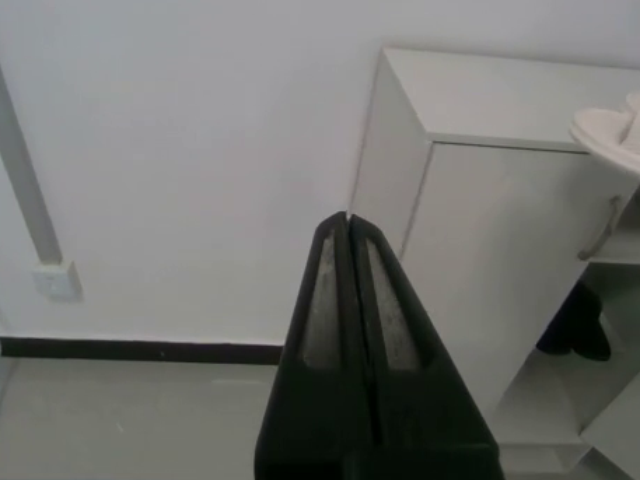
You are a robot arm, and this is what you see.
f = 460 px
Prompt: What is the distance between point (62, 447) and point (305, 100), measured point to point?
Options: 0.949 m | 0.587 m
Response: 0.949 m

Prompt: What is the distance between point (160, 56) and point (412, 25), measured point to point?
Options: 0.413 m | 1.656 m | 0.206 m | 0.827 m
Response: 0.413 m

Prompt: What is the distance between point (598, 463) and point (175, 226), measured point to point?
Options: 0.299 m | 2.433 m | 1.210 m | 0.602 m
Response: 1.210 m

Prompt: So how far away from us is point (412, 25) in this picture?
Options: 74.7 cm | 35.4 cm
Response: 74.7 cm

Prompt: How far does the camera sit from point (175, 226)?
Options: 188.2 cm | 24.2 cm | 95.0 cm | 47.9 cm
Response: 95.0 cm

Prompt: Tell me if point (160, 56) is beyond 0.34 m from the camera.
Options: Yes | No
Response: Yes

